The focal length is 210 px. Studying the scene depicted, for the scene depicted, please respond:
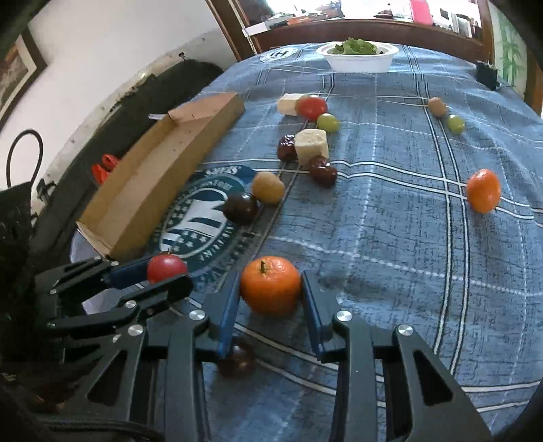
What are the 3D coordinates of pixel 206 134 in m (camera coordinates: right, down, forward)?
(-0.080, -0.115, 0.244)

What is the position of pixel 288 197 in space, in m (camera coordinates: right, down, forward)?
(0.016, -0.022, 0.170)

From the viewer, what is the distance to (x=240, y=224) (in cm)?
17.2

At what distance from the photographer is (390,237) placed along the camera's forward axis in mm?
121

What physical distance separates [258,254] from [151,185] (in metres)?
0.213

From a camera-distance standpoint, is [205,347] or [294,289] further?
[294,289]

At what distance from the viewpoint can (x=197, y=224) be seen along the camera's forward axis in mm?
189

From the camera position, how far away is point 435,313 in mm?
84

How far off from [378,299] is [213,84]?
61.6 cm

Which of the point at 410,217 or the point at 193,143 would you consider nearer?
the point at 410,217

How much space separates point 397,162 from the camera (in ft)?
0.492

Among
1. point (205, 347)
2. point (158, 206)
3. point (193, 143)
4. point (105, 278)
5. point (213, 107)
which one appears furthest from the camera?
point (213, 107)

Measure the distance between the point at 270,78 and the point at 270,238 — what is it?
0.357 meters

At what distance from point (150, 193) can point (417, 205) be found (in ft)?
0.787

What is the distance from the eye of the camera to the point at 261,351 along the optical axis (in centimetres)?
11.0

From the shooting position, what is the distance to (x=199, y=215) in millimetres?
197

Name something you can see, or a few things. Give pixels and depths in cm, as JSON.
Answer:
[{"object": "orange mandarin", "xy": [271, 285], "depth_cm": 10.0}]

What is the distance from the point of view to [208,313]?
0.077 metres
